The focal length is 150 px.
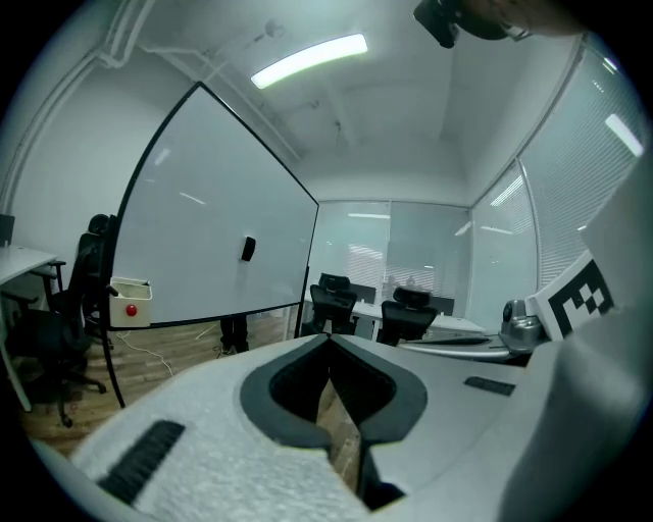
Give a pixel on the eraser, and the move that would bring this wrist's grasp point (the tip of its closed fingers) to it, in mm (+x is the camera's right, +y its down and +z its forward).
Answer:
(248, 250), offset (-370, -97, 552)

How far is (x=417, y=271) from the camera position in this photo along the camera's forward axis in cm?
187.5

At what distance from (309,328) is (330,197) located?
2006 mm

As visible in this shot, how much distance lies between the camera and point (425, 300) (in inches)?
46.22

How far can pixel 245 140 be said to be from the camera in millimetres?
525

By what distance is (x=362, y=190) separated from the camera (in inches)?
88.65

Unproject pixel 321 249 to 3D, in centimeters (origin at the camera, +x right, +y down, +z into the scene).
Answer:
(-8.4, -16.4, 236.6)

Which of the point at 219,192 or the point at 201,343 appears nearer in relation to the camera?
the point at 219,192

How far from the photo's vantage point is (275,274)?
89.5cm

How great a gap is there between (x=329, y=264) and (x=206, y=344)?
6.767ft

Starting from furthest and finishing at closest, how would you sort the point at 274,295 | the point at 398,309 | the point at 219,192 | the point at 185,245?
the point at 398,309 → the point at 274,295 → the point at 219,192 → the point at 185,245

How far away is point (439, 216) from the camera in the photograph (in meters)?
1.84

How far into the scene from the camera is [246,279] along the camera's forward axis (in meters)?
0.68

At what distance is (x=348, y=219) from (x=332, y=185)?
2.344ft

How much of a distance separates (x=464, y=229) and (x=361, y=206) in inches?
60.42

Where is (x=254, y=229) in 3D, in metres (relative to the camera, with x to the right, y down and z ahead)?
(-0.349, -0.144, 0.692)

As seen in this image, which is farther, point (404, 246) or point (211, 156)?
point (404, 246)

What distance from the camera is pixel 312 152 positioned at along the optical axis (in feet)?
8.80
